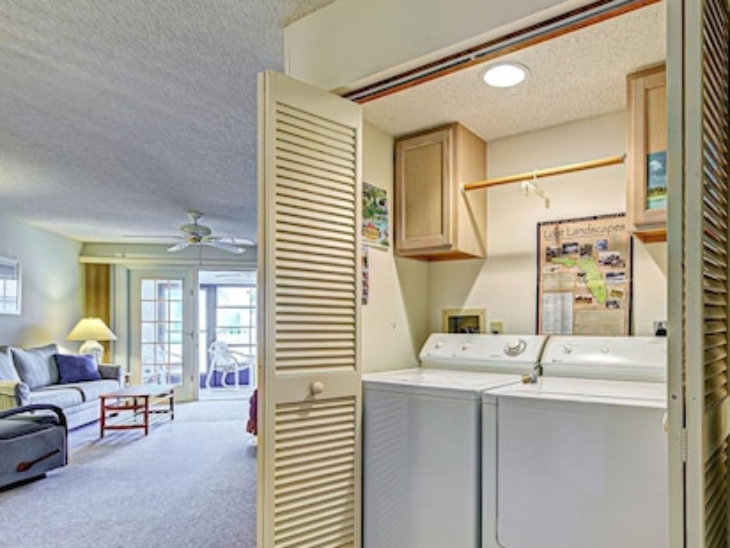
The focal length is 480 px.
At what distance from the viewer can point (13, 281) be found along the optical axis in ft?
21.6

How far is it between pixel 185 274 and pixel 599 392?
750cm

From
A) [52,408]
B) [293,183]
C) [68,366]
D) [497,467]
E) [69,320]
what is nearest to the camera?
[497,467]

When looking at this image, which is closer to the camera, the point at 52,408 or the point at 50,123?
the point at 50,123

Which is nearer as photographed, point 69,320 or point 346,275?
point 346,275

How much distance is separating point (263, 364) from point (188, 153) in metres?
2.80

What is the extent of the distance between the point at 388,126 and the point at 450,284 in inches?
35.6

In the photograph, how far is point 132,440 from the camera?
5.33m

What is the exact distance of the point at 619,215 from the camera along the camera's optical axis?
6.88 ft

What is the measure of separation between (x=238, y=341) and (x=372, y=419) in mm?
6818

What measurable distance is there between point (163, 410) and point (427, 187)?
18.6ft

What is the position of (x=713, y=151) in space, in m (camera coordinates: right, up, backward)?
(0.69, 0.24, -0.88)

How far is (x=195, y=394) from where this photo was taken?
7.91 m

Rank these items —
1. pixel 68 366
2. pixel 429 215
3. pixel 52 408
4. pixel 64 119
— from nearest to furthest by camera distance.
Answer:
pixel 429 215 < pixel 64 119 < pixel 52 408 < pixel 68 366

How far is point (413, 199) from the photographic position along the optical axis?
2.54 metres

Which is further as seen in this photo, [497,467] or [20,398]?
[20,398]

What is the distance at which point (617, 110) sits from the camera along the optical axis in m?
2.14

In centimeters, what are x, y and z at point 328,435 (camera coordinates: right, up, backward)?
(-13, -64, -192)

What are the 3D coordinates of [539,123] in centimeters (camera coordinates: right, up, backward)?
(88, 75, -236)

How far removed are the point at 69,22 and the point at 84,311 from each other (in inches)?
263

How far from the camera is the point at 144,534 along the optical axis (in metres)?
2.90

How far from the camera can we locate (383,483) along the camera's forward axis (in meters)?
1.94

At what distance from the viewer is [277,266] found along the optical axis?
1.83m
